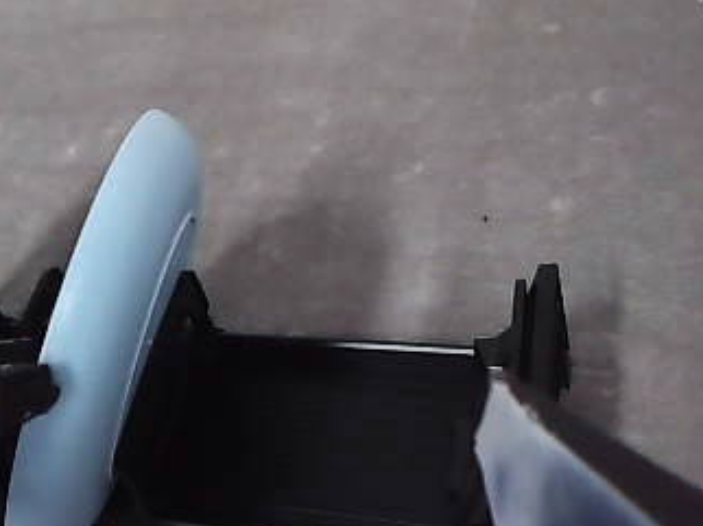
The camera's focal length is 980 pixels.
Question: What's the distance from the claw tips to the rack at [332, 448]?
Answer: 0.353 meters.

